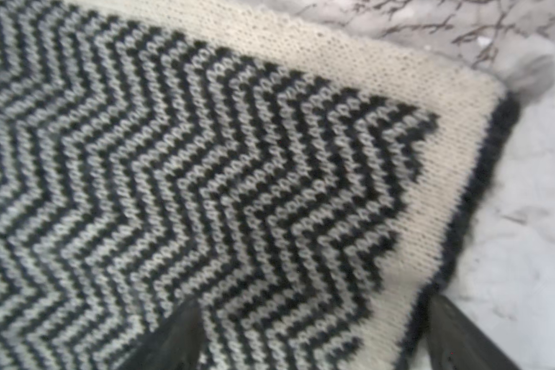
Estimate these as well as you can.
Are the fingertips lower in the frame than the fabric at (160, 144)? Yes.
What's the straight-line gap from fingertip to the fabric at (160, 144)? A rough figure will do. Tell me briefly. 79 mm away.
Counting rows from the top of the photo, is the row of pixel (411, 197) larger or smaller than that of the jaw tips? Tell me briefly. The row number is smaller for pixel (411, 197).
